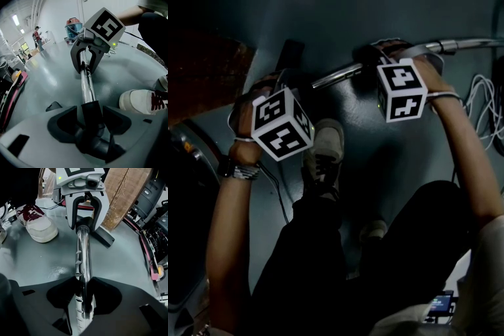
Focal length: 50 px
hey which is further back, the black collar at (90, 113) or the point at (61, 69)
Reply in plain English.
The point at (61, 69) is the farther one.
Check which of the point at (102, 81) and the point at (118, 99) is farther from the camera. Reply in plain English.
The point at (102, 81), I'd say.
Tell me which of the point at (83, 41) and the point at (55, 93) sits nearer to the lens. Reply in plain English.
I'd say the point at (83, 41).
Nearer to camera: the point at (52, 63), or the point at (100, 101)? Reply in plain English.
The point at (100, 101) is nearer.
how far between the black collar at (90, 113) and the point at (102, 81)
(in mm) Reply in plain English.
About 142 mm, straight-line.
